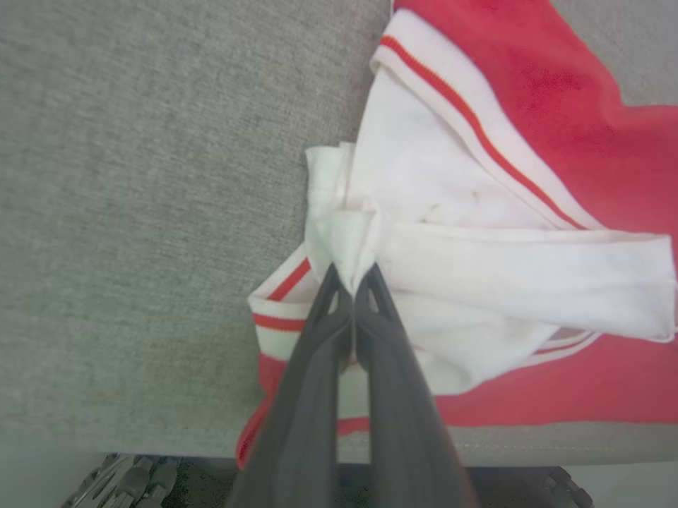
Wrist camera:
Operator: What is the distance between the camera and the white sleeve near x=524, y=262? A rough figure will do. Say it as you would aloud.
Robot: four inches
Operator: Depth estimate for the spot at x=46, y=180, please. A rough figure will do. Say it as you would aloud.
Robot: four inches
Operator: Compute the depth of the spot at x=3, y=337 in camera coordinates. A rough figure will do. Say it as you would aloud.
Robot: four inches
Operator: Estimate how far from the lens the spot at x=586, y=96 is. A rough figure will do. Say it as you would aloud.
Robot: five inches
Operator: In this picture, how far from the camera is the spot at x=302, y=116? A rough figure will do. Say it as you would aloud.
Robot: four inches
